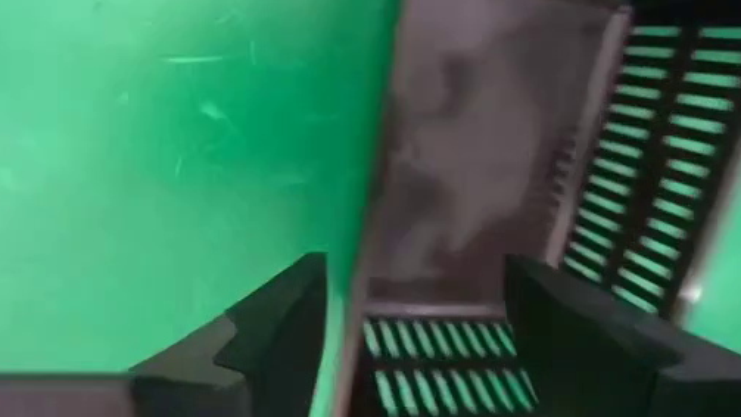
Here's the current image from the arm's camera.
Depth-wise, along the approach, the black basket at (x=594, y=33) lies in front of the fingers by 9 cm.
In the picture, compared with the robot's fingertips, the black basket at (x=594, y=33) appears higher.
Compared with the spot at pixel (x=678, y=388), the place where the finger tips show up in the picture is higher.
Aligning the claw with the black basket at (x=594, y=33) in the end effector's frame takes 7 cm right and 5 cm up.
